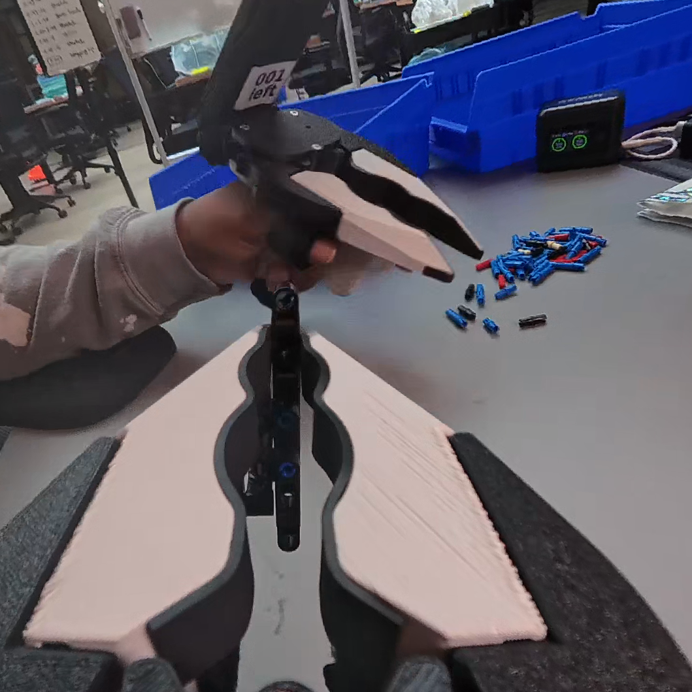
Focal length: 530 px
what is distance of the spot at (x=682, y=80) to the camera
0.638 metres
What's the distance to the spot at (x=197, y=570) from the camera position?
0.067 metres
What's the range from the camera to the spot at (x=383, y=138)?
0.535 metres
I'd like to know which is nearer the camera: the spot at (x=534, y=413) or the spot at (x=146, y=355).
the spot at (x=534, y=413)
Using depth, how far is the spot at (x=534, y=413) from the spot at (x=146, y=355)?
0.281 metres
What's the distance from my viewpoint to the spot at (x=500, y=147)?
0.614 metres
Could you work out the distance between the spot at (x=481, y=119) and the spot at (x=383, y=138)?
0.121 metres
